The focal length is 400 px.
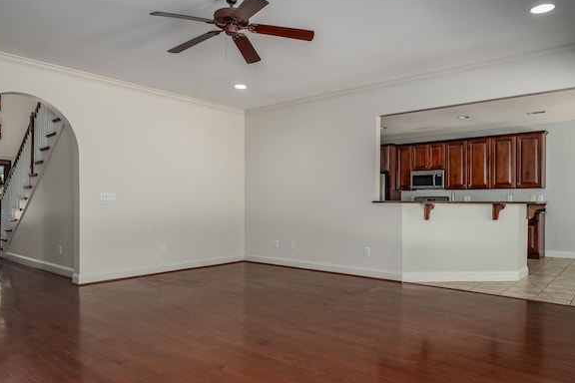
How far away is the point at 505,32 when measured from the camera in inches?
153

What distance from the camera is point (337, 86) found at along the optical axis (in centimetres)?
563

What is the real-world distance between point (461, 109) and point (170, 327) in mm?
5590

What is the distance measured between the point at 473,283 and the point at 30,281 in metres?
5.85

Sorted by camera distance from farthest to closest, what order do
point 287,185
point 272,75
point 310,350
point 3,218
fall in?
point 3,218 → point 287,185 → point 272,75 → point 310,350

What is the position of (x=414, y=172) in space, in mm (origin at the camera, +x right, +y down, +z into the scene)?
(2776, -423, 8747)

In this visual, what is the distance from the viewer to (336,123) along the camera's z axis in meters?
5.98

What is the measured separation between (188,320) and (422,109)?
3.85 metres

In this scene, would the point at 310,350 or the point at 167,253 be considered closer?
the point at 310,350

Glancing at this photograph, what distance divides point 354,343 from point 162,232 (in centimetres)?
379

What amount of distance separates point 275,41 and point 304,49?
39cm

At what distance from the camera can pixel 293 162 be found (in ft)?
21.3

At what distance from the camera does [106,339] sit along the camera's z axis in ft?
10.0

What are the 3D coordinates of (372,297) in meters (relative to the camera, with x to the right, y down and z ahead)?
(0.95, 1.19, 4.44)

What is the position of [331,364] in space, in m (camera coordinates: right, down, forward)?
(0.29, 1.15, 2.62)

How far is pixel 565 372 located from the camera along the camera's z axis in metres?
2.55

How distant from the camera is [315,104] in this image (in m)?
6.21

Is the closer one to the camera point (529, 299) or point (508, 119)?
point (529, 299)

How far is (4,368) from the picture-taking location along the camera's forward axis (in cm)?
251

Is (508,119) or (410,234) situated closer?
(410,234)

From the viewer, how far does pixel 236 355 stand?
9.05 feet

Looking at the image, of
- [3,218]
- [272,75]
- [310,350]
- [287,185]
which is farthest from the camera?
[3,218]

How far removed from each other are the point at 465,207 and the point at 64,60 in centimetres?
533
